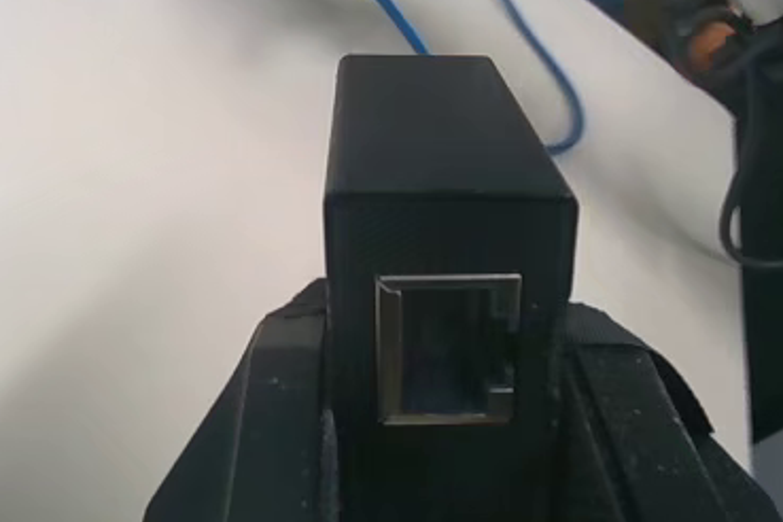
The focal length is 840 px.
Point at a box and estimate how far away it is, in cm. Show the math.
Location: (444, 283)
Edge pixels: (329, 378), (552, 378)
Span in pixels = 552 - 329 = 223 px
Physical span ≈ 1.9 cm
Depth = focal length * physical span / span in pixels = 840 * 1.9 / 223 = 7.2 cm
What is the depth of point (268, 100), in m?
0.295
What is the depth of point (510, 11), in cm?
49.0
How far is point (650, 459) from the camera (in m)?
0.066
